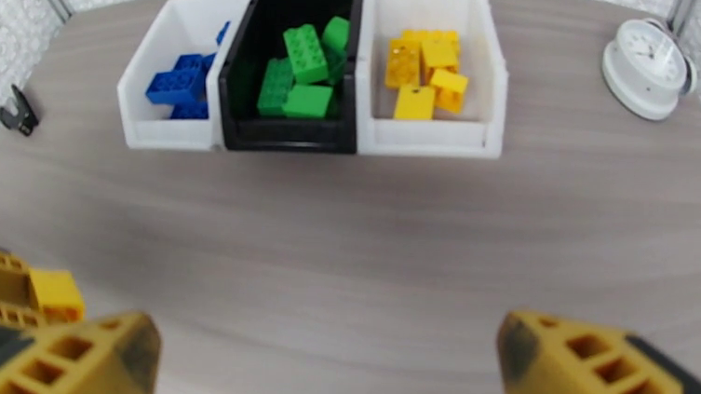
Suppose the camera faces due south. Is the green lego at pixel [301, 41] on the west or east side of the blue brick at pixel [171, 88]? West.
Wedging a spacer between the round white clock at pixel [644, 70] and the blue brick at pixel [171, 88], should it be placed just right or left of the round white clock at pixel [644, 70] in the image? Left.
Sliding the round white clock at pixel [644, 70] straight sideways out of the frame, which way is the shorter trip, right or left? Right.
